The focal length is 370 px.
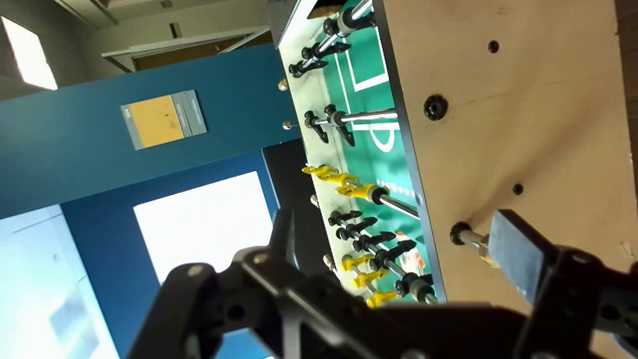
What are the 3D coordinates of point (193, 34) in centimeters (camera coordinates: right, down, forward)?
(-153.2, -174.2, 436.3)

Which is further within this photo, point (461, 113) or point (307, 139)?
point (307, 139)

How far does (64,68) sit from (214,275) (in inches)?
184.23

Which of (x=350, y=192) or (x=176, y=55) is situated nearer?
(x=350, y=192)

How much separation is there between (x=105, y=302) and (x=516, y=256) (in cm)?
407.4

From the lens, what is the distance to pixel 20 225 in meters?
2.53

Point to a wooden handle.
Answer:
(488, 257)

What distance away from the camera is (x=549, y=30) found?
1.407 feet

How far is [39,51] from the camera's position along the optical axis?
3.38 m

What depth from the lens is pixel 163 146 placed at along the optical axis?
1850 mm

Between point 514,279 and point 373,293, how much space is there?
0.78m

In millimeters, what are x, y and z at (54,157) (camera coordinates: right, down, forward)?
(-1294, -111, 1770)

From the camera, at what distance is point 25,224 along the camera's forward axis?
2.60m

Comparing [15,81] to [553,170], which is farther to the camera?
[15,81]

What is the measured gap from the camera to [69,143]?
177.0 centimetres

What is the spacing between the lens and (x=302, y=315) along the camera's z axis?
89 millimetres

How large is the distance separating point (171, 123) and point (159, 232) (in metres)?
1.89

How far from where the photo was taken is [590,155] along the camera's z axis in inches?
18.14
